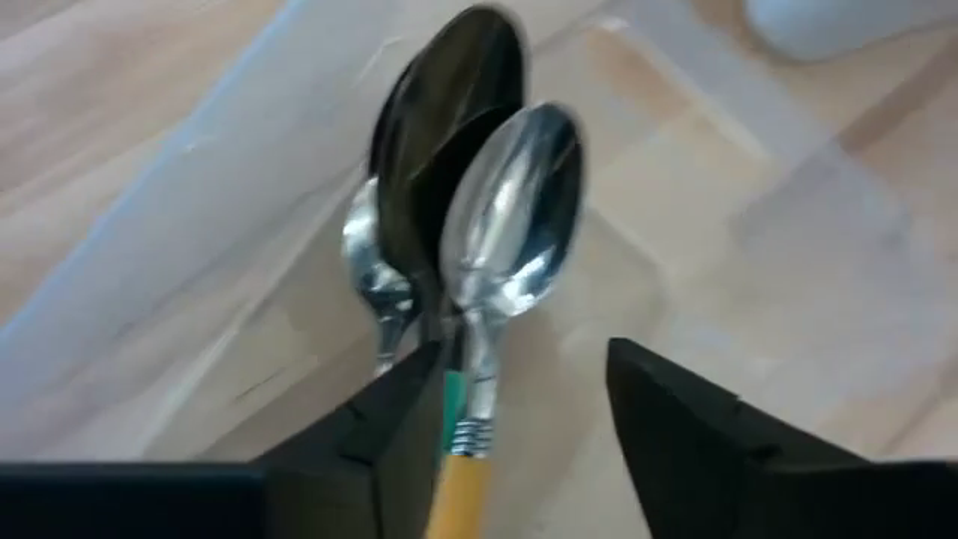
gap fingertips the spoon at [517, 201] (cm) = 3.6
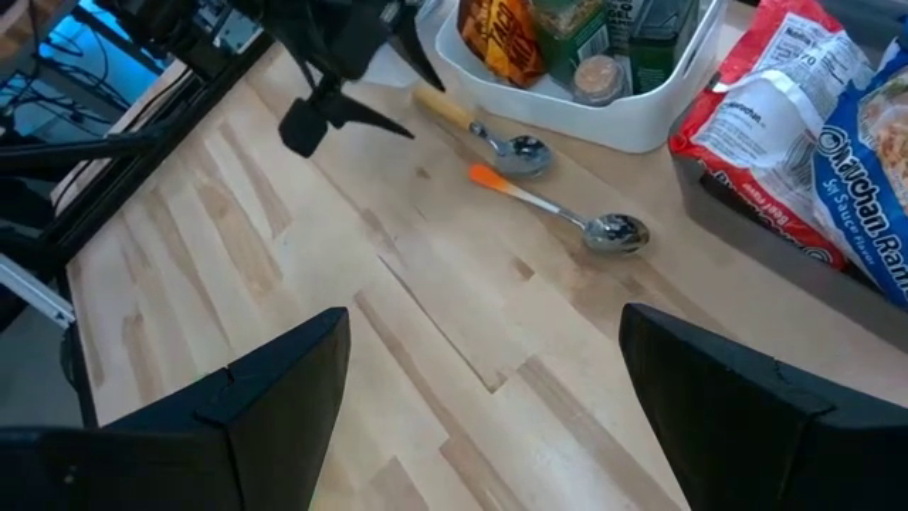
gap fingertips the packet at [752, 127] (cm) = 22.3
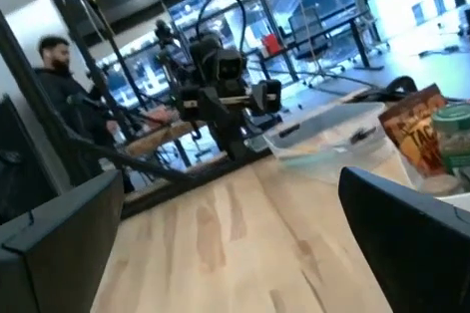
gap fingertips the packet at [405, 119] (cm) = 34.3
